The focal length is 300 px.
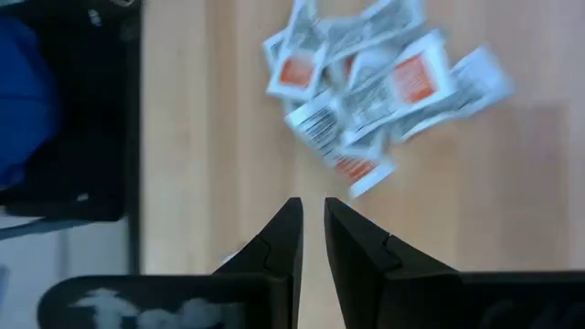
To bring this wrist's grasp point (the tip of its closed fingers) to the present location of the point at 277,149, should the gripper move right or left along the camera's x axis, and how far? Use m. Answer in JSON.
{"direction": "left", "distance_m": 0.020}

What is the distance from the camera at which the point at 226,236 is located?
0.210 meters

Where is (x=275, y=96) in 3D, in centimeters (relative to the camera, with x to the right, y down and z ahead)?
(-1.0, -4.2, 19.4)

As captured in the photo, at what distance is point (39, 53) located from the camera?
0.611m

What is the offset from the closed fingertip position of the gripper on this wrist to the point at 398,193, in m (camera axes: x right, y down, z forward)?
(0.047, -0.001, 0.053)

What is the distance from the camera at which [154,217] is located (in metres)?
0.241

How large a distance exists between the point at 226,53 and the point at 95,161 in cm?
60.2

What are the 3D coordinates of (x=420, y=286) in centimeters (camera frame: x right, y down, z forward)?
(2.0, 1.9, 4.5)

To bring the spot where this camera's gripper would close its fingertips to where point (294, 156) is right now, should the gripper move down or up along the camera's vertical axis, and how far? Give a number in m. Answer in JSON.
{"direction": "up", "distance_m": 0.022}

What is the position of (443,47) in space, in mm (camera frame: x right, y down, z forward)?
(79, -59, 152)

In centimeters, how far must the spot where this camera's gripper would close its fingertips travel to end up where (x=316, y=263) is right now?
8.4

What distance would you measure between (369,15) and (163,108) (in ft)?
0.551

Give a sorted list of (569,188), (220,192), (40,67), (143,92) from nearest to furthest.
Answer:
(569,188) < (220,192) < (143,92) < (40,67)

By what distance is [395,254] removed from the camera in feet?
0.212

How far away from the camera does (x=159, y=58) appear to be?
9.42 inches

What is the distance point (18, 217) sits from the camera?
748 mm

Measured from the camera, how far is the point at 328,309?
17.8 centimetres

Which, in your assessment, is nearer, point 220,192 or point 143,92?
point 220,192

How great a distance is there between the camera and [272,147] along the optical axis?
195 millimetres

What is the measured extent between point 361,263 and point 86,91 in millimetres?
765

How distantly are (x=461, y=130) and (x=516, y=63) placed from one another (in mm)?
39

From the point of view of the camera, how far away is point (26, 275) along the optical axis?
1.529 metres

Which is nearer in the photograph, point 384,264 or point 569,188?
point 384,264

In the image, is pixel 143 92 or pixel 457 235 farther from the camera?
pixel 143 92

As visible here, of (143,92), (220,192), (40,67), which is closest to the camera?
(220,192)

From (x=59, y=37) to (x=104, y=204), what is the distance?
389 mm

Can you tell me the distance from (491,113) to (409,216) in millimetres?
64
